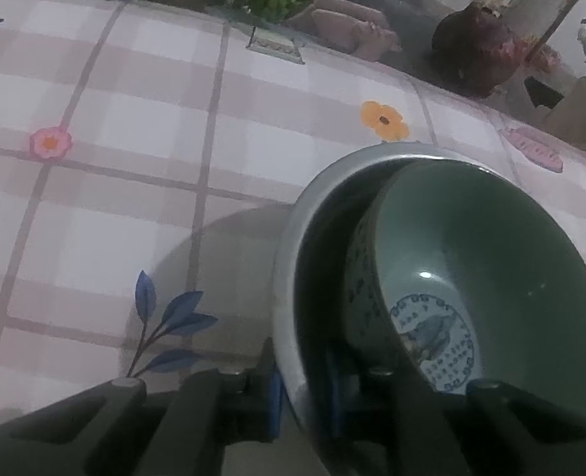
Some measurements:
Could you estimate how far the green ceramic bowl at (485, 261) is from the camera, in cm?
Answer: 20.9 cm
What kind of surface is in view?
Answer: A pale checked cloth with flowers and leaves
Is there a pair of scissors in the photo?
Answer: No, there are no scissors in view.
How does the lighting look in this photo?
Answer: Rather dim and muted
